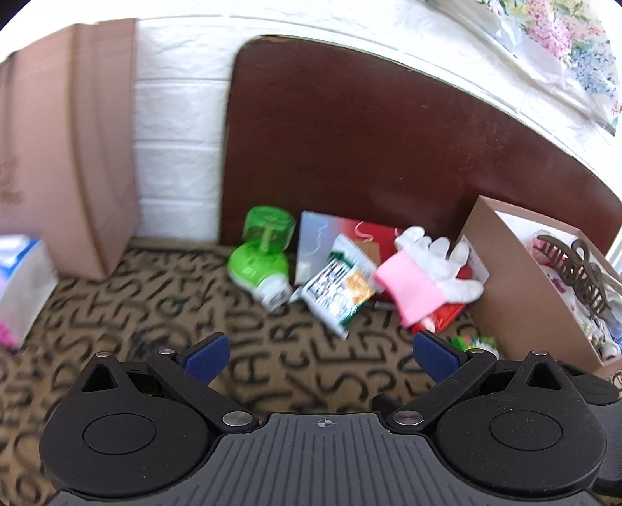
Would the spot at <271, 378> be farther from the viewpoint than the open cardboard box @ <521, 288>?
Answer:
No.
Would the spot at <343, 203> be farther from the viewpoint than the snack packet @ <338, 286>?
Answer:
Yes.
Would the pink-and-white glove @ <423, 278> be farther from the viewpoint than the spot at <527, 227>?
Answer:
No.
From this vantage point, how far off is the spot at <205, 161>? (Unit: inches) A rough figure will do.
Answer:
12 in.
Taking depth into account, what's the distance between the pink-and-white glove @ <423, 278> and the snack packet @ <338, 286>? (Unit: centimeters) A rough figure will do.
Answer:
9 cm.
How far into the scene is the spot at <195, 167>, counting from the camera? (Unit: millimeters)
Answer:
303 mm.
